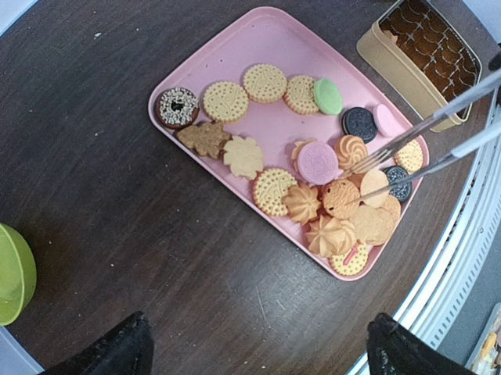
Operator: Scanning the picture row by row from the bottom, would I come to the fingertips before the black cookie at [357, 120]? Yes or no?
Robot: Yes
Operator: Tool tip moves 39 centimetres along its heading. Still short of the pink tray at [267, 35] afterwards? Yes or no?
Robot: No
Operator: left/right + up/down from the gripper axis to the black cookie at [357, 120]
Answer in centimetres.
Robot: right 11.3, up 4.9
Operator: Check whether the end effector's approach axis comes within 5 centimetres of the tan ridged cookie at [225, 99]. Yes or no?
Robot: No
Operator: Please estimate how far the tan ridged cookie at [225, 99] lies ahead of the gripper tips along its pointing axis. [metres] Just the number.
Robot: 0.214
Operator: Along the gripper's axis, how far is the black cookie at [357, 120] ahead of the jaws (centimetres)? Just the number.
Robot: 23.4
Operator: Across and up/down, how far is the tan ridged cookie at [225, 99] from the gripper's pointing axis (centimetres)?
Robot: left 3.7, up 7.0
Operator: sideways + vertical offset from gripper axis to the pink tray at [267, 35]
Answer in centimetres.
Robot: right 0.9, up 15.0
